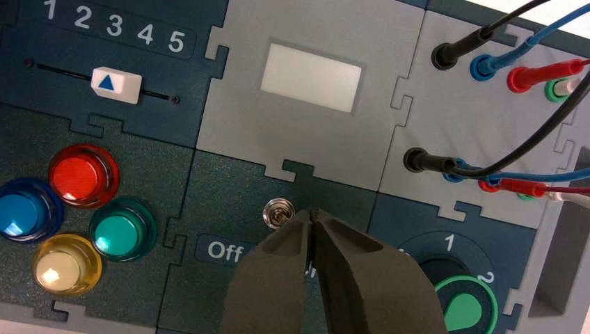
### Compute the depth of the white slider cap in camera coordinates. Report lengths in centimetres. Tell me briefly.
The depth at the white slider cap is 13.3 cm.

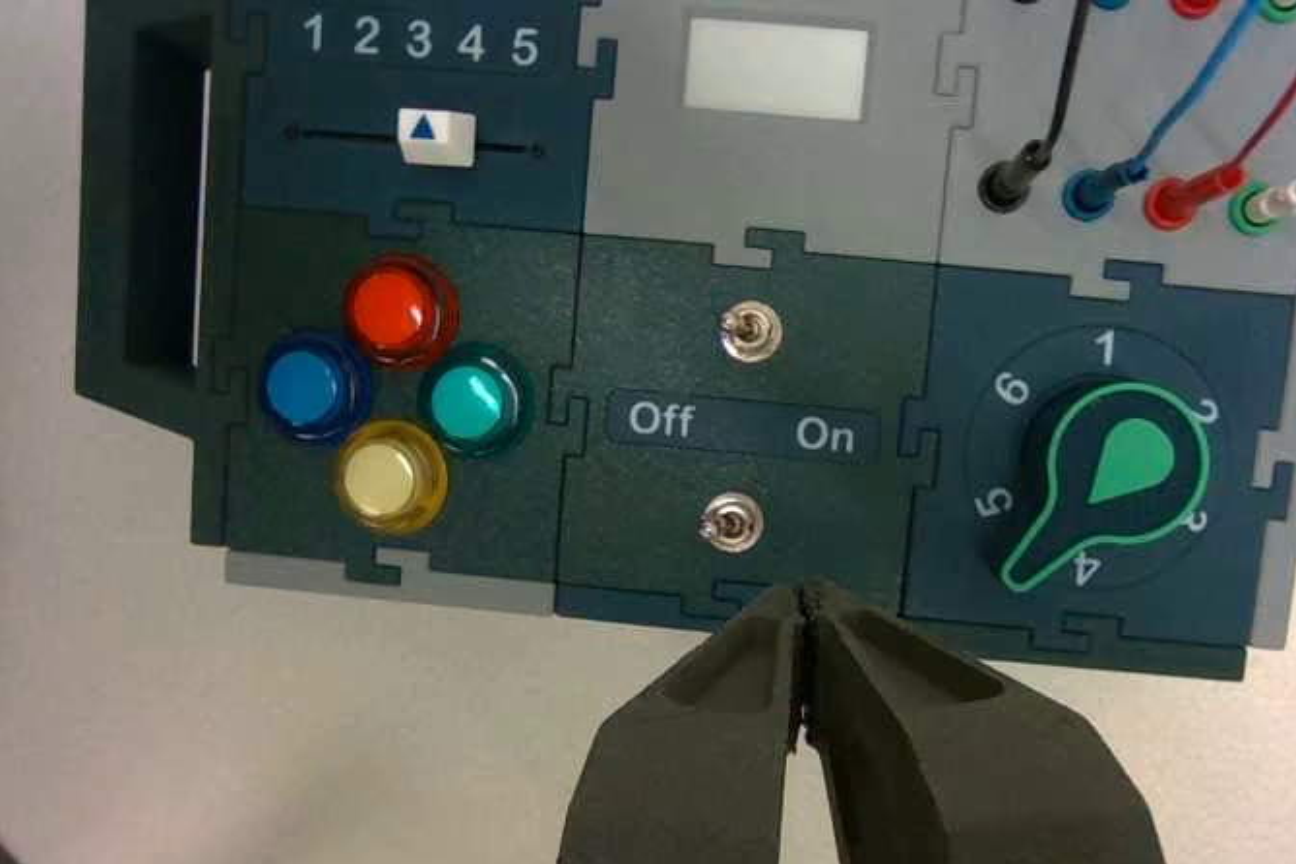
### Compute the depth of the pale display in camera coordinates. Report lengths in centimetres. Tell me briefly.
The depth at the pale display is 22.7 cm.

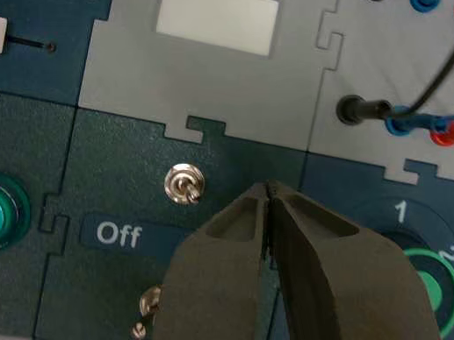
### Compute the depth of the top switch in camera coordinates. Report lengths in centimetres. Tell me briefly.
The depth at the top switch is 16.0 cm.

